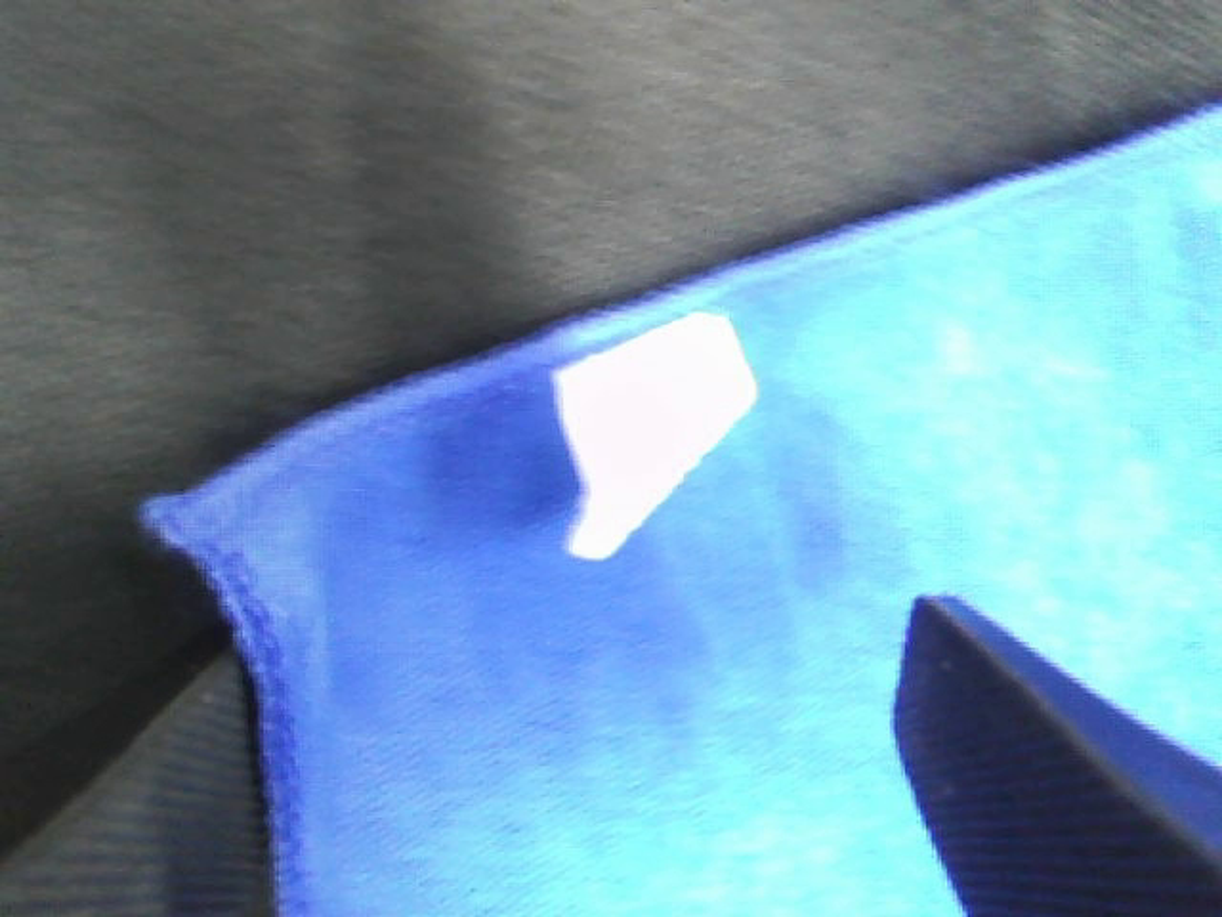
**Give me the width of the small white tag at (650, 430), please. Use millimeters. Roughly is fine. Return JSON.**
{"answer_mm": 30}

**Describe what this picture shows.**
A blue cloth with a small white patch or tag near its corner lies on a grey-brown surface, with two dark ridged gripper fingers at the bottom of the view.

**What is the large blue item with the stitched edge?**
A cloth or towel

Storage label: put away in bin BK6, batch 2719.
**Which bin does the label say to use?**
The label says to use bin BK6.

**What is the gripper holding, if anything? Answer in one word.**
Nothing

